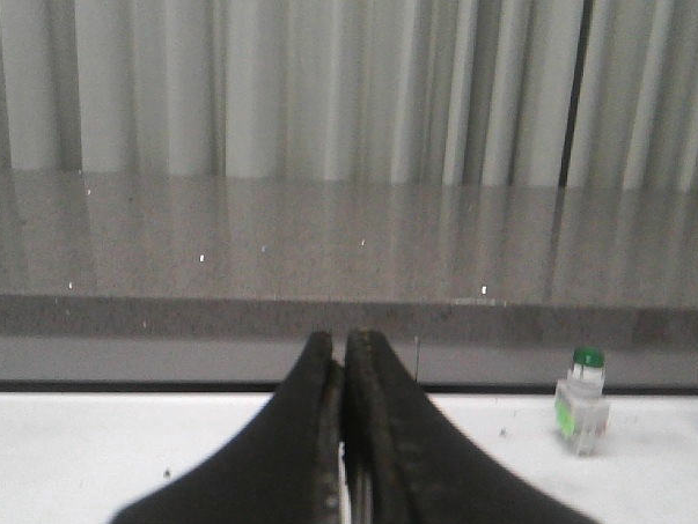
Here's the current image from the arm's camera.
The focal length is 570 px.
> What's the depth to the spot at (203, 331)? Answer in a sentence.
I'd estimate 530 millimeters.
> camera to the spot at (662, 127) distance pls
Answer in a sentence.
It's about 1151 millimeters away.
> Looking at this photo, what's the depth of the spot at (213, 109)? Tell me briefly.
1098 millimeters, roughly.
> camera to the spot at (148, 460) distance pls
Answer in a sentence.
I'd estimate 446 millimeters.
> I want to know how far the spot at (163, 116) is from the camera. Answer in a sentence.
The depth is 1081 millimeters.
